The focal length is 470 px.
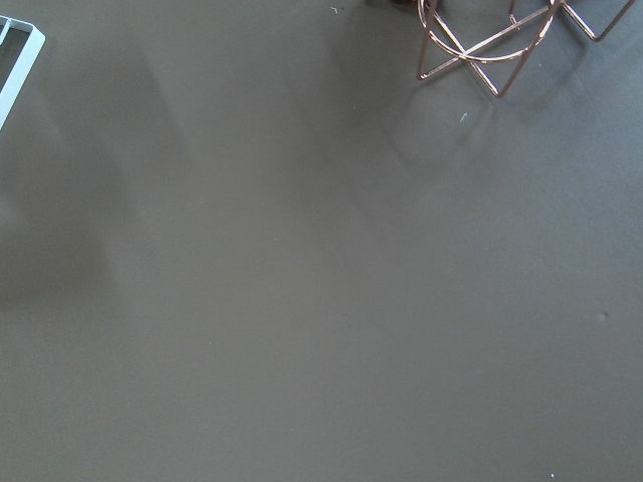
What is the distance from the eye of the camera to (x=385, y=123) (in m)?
0.351

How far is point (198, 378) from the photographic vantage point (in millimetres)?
320

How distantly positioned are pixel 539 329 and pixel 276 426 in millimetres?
186

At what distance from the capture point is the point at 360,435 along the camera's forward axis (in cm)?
30.5

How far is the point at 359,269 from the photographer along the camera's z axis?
0.328 m

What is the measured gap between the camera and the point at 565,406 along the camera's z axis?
11.80 inches

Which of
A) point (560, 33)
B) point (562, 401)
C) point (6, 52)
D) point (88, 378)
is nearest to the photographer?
point (562, 401)

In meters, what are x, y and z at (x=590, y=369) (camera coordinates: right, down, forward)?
(0.175, 0.082, 0.304)

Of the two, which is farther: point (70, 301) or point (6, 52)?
point (6, 52)

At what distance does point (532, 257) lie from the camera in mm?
322

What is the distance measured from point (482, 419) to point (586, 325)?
9.3 centimetres

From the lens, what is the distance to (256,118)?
360mm

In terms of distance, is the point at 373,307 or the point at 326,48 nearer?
the point at 373,307

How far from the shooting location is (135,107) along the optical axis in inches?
14.54

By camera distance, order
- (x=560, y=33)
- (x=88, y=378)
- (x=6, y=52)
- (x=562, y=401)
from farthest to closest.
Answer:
(x=6, y=52)
(x=560, y=33)
(x=88, y=378)
(x=562, y=401)

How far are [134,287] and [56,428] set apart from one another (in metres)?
0.107

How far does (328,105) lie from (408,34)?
0.284ft

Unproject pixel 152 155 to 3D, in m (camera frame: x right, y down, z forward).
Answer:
(-0.130, -0.068, 0.359)

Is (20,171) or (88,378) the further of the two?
(20,171)

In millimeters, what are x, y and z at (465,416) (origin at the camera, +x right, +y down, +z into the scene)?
(93, 112, 303)

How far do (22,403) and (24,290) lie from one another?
80 millimetres

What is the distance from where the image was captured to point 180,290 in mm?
334

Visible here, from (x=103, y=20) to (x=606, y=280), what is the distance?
0.437 m
